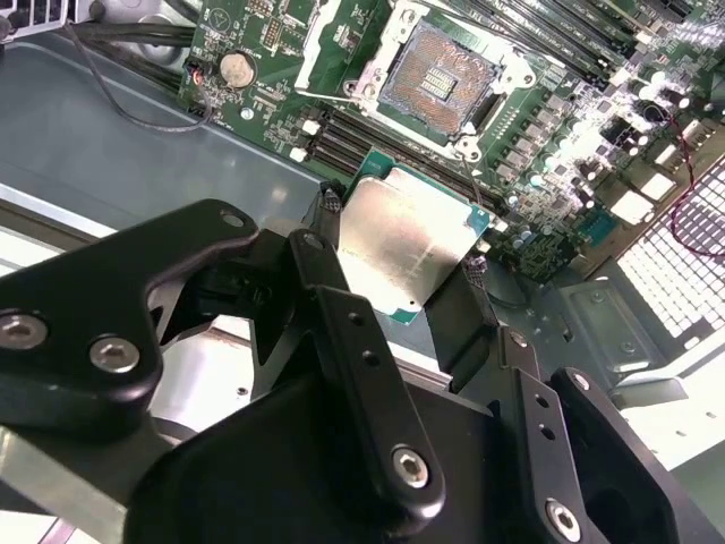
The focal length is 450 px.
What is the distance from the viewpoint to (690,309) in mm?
245

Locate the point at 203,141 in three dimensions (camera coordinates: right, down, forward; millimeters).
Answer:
(-98, -79, 279)

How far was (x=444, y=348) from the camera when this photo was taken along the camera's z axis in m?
0.14

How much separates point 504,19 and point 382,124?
3.62 inches

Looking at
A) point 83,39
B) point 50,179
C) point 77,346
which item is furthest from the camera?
point 83,39

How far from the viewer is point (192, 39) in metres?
0.28

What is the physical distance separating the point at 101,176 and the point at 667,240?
0.32 m

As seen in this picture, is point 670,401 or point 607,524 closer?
point 607,524

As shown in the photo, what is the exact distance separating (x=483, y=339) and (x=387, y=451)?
0.238 ft

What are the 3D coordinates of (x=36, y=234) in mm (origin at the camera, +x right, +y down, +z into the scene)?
(-126, -13, 172)

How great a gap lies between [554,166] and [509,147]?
3.4 cm

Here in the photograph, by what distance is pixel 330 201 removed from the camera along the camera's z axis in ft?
0.46

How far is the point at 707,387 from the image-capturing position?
22.9 centimetres

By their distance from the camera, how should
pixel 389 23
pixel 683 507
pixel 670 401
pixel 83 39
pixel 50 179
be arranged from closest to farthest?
pixel 683 507
pixel 50 179
pixel 670 401
pixel 389 23
pixel 83 39

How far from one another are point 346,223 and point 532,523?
0.318ft

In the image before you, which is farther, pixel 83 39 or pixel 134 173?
pixel 83 39

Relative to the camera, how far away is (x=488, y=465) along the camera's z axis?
8.0 centimetres

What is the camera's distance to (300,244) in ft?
0.36

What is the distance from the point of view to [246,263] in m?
0.10

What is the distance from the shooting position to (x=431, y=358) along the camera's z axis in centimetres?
21.1

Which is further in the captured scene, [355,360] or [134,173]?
[134,173]

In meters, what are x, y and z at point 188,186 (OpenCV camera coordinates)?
(-0.091, -0.043, 0.237)

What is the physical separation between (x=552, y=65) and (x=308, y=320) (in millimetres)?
256
